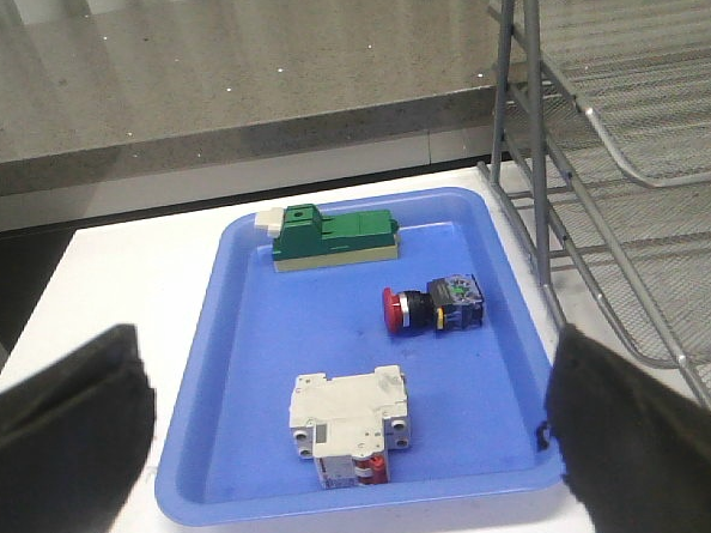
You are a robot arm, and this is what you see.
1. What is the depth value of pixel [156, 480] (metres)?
The camera is 0.371 m from pixel [156, 480].
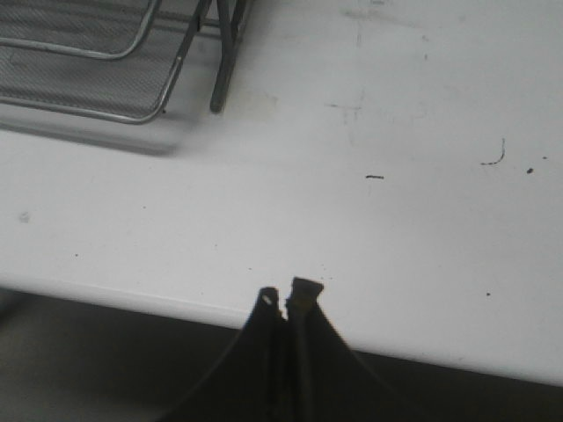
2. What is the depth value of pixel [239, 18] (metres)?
The camera is 0.425 m from pixel [239, 18].
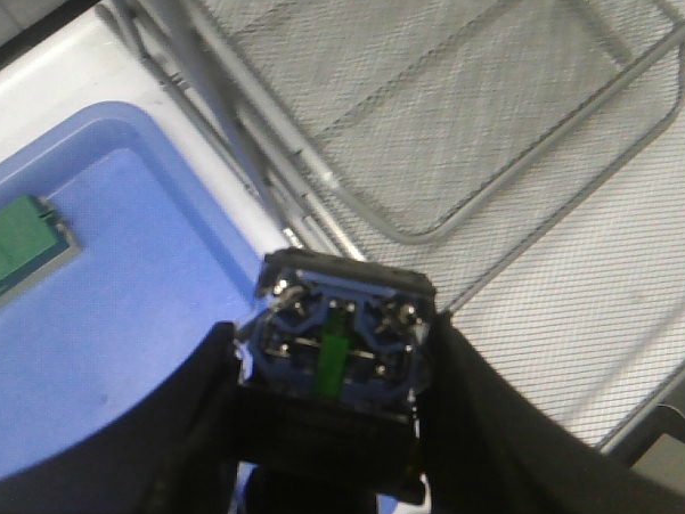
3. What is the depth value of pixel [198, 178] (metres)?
The camera is 0.367 m from pixel [198, 178].
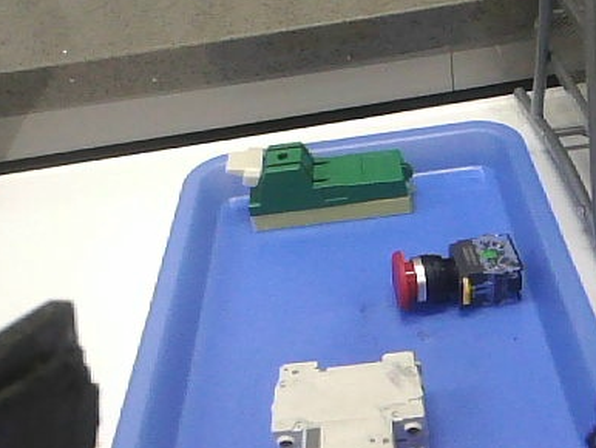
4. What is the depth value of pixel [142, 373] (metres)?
The camera is 0.436 m from pixel [142, 373].
